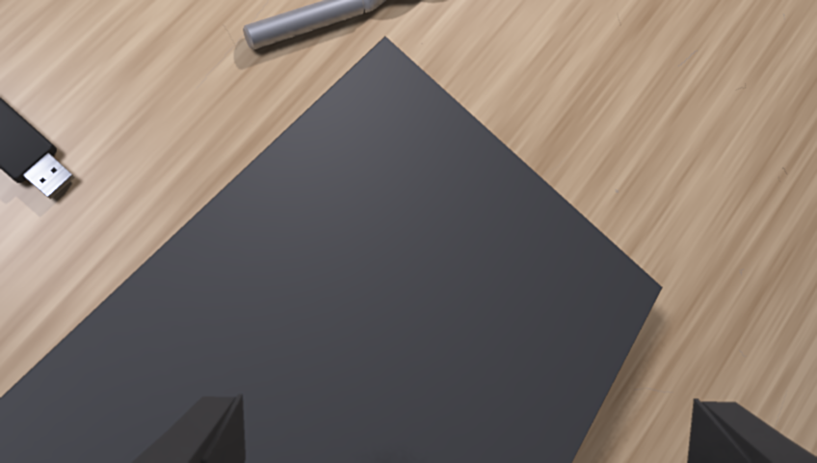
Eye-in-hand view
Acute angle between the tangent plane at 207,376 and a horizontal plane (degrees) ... 14°
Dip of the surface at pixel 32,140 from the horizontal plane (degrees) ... 0°
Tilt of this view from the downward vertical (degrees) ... 16°
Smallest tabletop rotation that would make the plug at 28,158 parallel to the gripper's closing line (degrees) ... 41°
